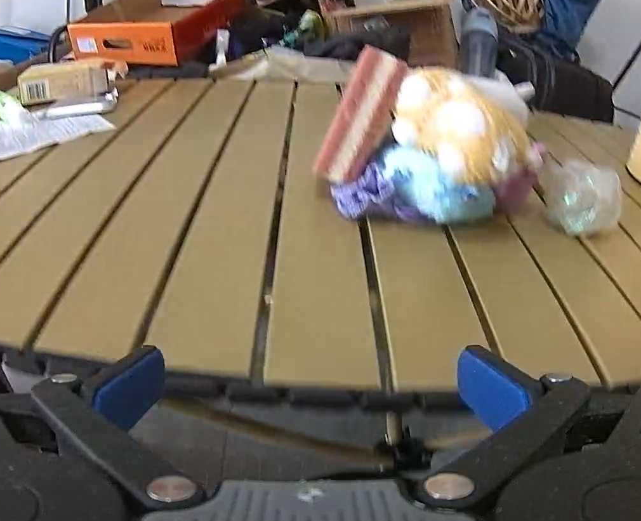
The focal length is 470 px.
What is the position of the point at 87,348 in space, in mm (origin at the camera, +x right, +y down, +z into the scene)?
(-116, 45, 215)

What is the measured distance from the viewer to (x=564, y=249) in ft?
1.077

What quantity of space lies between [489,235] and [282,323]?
17.9 centimetres

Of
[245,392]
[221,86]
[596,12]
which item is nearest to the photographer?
[245,392]

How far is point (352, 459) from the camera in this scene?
0.372 metres

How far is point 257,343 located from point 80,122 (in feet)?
1.333

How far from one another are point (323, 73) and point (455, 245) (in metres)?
0.465

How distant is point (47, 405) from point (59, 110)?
21.46 inches

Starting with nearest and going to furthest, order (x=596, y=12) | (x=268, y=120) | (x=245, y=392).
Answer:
(x=245, y=392), (x=268, y=120), (x=596, y=12)

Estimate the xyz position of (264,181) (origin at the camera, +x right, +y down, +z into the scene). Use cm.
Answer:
(-4.6, -6.5, 38.4)

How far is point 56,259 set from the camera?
27.2 cm

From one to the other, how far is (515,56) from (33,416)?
837mm

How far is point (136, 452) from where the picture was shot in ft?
0.228

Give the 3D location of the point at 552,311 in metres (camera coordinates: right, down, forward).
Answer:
(0.142, 0.033, 0.266)

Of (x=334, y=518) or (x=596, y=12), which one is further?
(x=596, y=12)

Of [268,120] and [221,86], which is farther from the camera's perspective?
[221,86]

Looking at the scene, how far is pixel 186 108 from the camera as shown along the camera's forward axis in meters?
0.538

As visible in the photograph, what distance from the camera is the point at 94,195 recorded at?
34.5 cm

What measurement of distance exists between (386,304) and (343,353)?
0.046 m

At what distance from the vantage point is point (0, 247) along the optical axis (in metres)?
0.277

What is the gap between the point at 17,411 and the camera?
0.077m

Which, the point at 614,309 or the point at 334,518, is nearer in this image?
the point at 334,518

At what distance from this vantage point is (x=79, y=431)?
72mm
